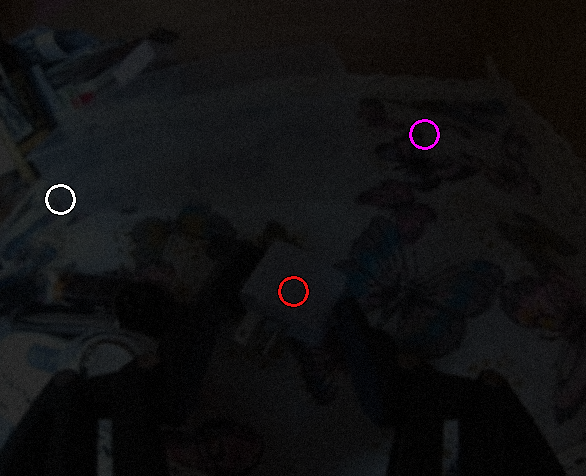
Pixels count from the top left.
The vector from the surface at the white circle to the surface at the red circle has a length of 231 millimetres.
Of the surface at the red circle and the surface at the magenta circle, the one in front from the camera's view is the surface at the red circle.
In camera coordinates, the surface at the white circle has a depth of 203 millimetres.
